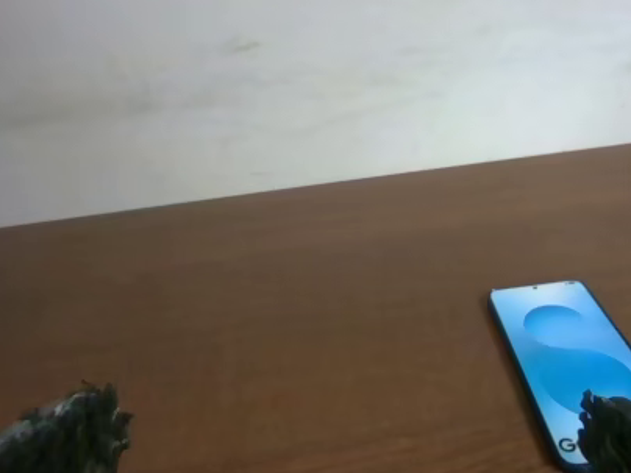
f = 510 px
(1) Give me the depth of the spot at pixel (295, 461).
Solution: 29.2 cm
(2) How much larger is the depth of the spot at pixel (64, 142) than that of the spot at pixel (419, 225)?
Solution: 9.1 cm
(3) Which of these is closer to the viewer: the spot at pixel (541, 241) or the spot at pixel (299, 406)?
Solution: the spot at pixel (299, 406)
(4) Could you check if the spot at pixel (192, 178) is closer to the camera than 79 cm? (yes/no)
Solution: yes
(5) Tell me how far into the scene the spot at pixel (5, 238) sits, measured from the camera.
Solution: 62.0 cm
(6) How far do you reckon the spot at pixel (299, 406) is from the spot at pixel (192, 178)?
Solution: 37.4 cm
